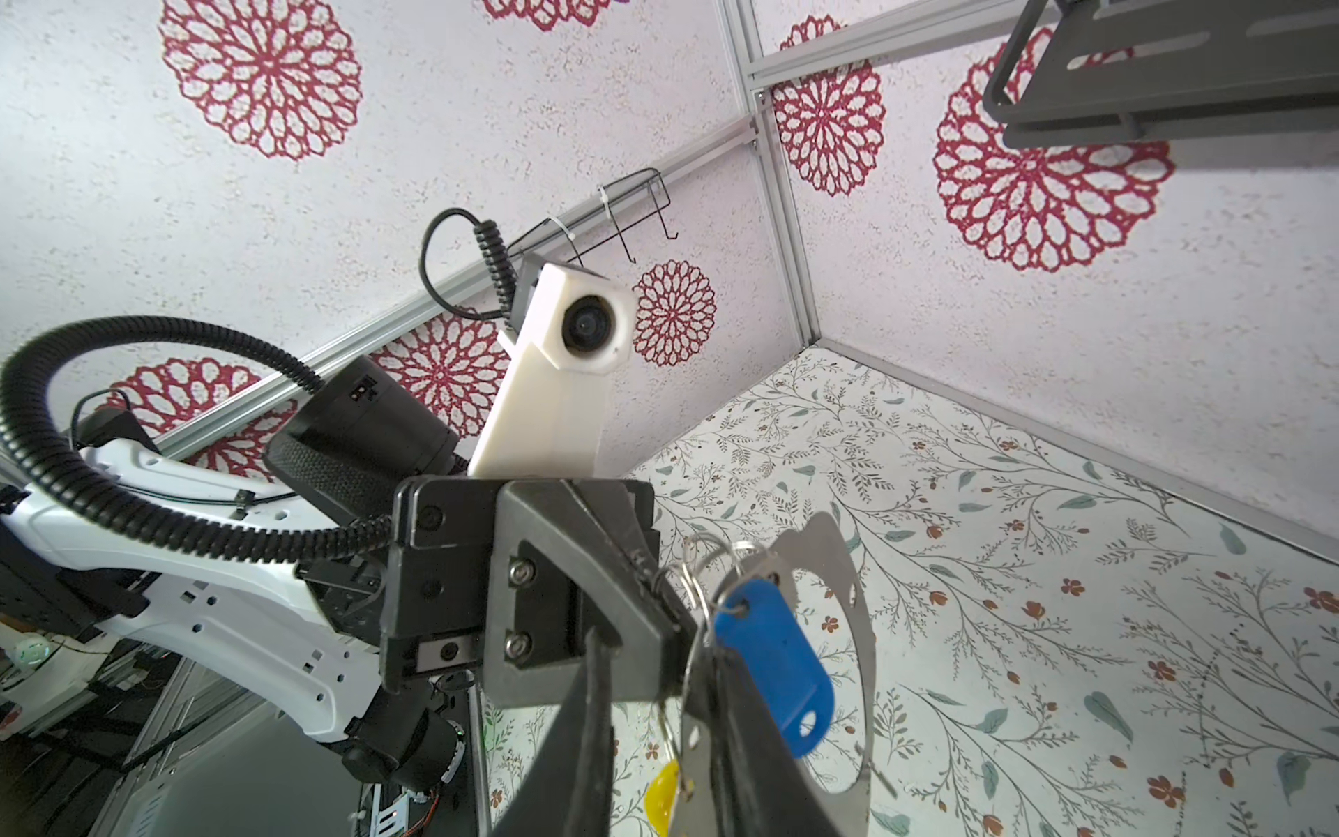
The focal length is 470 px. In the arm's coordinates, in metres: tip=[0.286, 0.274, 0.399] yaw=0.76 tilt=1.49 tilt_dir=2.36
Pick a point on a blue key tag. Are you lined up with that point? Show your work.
Blue key tag: at (792, 681)
Spot straight below the gripper: (686, 714)
Gap right in the picture ≈ 0.023 m
Gap up in the picture ≈ 0.006 m
Picture right, in the arm's axes = (cos(yaw), sin(yaw)) = (cos(0.76), sin(0.76)) = (0.725, 0.689)
Picture up, in the arm's axes = (-sin(yaw), cos(yaw)) = (-0.689, 0.725)
Move = gap right × picture right + gap up × picture up = 0.023 × (0.725, 0.689) + 0.006 × (-0.689, 0.725) = (0.013, 0.020) m
Goal = tip + move = (0.286, 0.274) + (0.013, 0.020) = (0.299, 0.294) m
Length of the move = √(0.013² + 0.020²) = 0.024 m
Lined up (within 0.02 m)? 0.024 ≥ 0.02, so no
